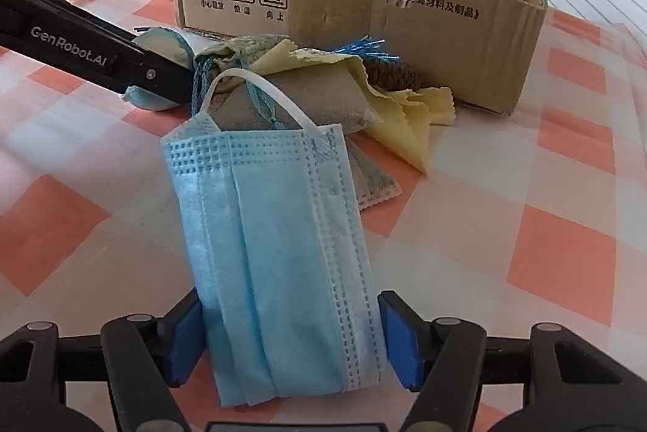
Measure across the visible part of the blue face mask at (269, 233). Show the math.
Physical size ≈ 4.9 cm
Edges: (188, 252), (358, 214)
Apparent size = √((358 − 188)² + (252 − 214)²) = 174 px
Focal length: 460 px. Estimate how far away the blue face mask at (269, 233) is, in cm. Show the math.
Distance = focal length × physical size / apparent size = 460 × 4.9 / 174 = 13.0 cm
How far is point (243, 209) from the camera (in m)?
0.124
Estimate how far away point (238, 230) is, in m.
0.125
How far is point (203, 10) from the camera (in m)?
0.307
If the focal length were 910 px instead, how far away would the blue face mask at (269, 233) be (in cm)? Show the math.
Distance = focal length × physical size / apparent size = 910 × 4.9 / 174 = 25.6 cm
